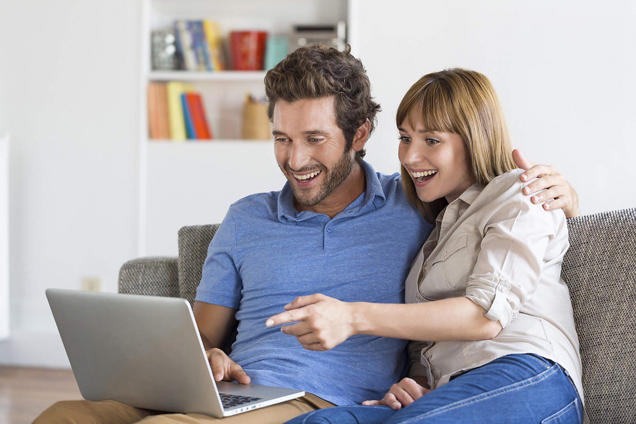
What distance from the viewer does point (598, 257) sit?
1.53 meters

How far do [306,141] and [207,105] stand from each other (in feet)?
7.00

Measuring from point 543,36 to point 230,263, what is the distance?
2.13m

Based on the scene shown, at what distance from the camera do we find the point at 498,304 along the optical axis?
4.23ft

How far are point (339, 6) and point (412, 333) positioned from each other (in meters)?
2.61

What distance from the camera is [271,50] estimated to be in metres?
3.55

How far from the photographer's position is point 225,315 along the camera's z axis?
172cm

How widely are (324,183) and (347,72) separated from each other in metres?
0.31

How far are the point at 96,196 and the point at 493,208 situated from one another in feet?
8.91

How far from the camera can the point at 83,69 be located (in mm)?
3619

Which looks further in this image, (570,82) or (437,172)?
(570,82)

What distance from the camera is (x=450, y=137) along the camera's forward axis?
5.02 feet

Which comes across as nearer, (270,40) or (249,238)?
(249,238)

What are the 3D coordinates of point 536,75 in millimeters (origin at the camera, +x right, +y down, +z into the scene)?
(1013, -634, 3174)

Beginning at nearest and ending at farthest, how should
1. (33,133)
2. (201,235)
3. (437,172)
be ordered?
(437,172)
(201,235)
(33,133)

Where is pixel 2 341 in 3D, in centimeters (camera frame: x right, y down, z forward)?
(-169, 69, 367)

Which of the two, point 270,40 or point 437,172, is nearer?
point 437,172

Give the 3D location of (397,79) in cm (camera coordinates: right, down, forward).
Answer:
(38, -64, 329)

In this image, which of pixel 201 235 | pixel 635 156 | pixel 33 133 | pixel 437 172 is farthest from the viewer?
pixel 33 133

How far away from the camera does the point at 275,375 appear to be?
149 centimetres

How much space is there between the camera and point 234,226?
1.75 meters

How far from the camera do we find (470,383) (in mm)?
1263

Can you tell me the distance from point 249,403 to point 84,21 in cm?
292
